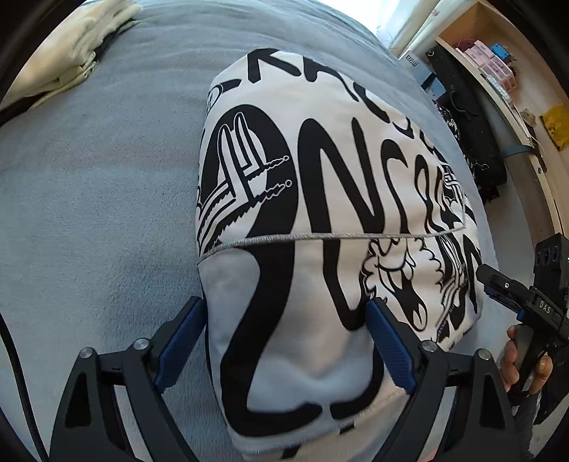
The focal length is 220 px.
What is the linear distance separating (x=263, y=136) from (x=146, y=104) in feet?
0.487

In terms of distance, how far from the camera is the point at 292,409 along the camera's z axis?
0.094m

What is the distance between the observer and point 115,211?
0.404 feet

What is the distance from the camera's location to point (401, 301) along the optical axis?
0.137 metres

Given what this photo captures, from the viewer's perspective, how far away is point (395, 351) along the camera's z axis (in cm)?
7.8

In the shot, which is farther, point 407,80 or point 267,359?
point 407,80

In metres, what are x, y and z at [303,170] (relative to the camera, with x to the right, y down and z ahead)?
(0.011, -0.040, 0.118)

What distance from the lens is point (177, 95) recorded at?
0.551 ft

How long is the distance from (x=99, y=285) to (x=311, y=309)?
0.138 m

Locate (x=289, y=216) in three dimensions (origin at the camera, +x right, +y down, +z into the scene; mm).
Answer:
(3, -13, 108)

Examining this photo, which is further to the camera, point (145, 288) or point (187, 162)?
point (187, 162)

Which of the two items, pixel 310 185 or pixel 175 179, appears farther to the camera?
pixel 175 179

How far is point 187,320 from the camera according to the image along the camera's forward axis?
0.301 ft

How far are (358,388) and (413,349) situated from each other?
55 millimetres

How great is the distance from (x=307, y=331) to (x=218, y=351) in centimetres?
4.9

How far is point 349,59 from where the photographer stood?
1.153ft

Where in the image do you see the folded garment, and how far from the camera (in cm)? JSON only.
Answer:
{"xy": [320, 199], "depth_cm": 11.7}

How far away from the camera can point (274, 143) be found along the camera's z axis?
0.390ft
